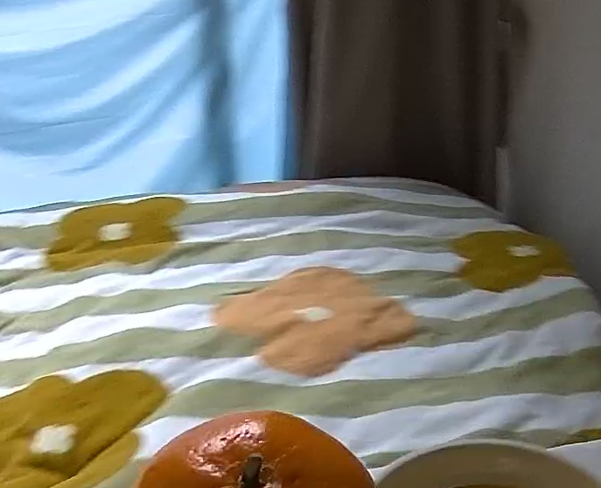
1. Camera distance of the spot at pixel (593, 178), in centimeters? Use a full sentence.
The z-distance from the camera to the spot at pixel (593, 178) is 122.4 cm.
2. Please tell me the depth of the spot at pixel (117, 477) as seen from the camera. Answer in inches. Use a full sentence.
The spot at pixel (117, 477) has a depth from the camera of 24.8 in.
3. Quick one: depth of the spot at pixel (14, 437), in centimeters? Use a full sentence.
The range from the camera to the spot at pixel (14, 437) is 72.4 cm.
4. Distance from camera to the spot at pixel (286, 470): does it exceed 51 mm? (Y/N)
Y
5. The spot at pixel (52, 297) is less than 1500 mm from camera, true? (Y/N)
Y
